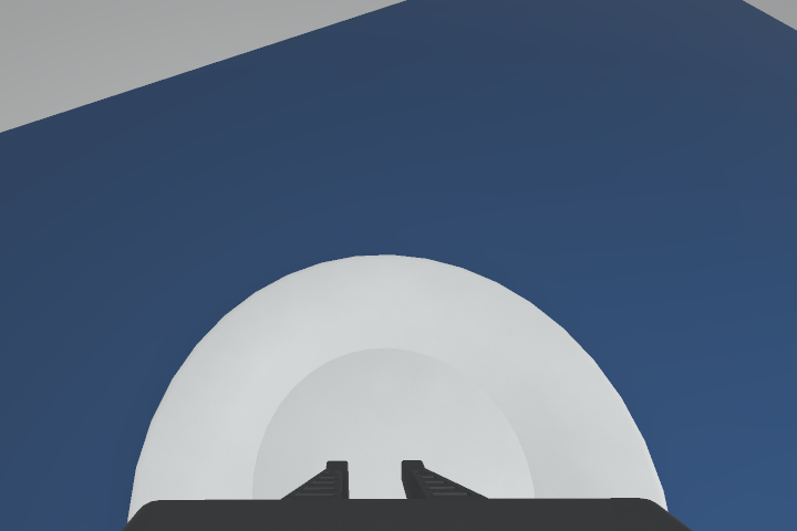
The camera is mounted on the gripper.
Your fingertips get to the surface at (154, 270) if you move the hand 13 cm left, 7 cm up and 14 cm forward.
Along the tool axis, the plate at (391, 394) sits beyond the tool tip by 10 cm.
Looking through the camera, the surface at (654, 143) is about 35 cm away.
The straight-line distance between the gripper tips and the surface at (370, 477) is 8 cm.
